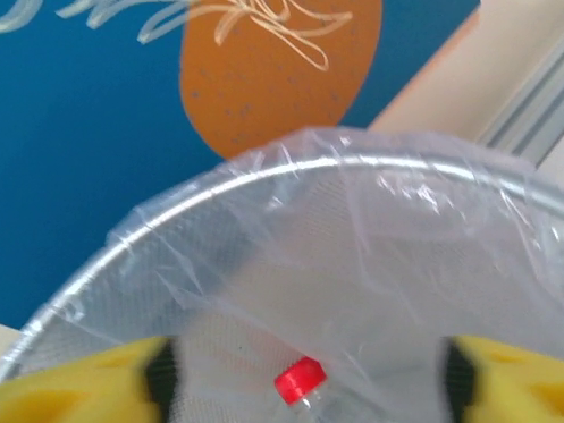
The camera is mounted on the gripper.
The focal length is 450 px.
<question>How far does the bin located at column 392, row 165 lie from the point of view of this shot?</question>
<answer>15.0 centimetres.</answer>
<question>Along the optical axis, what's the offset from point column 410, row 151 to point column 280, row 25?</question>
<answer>10.9 centimetres.</answer>
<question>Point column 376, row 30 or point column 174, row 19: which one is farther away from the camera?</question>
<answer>Point column 376, row 30.</answer>
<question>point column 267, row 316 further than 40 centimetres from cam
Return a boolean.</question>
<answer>False</answer>
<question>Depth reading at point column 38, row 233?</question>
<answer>22.8 centimetres.</answer>
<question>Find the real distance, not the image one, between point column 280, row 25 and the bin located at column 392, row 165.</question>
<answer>14.7 centimetres.</answer>
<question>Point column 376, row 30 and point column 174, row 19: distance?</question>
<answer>15.6 centimetres.</answer>
